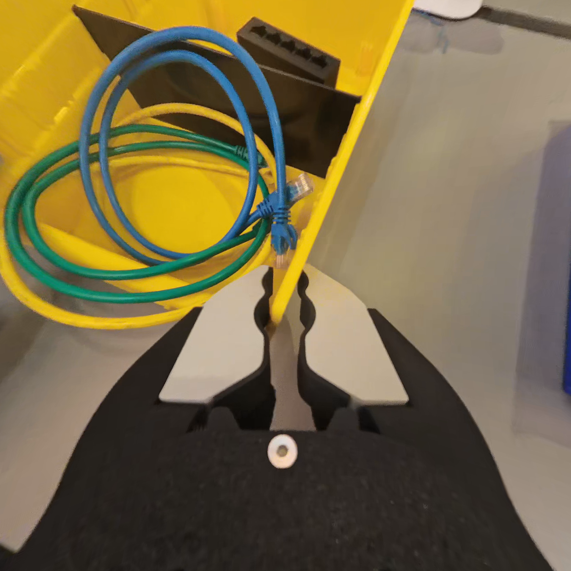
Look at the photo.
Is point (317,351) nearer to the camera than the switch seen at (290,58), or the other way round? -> Point (317,351) is nearer.
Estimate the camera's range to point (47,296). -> About 19.0 cm.
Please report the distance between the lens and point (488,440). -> 16.5 cm or so.
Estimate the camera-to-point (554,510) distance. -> Around 15.4 cm.
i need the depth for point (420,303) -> It's roughly 18.9 cm from the lens.
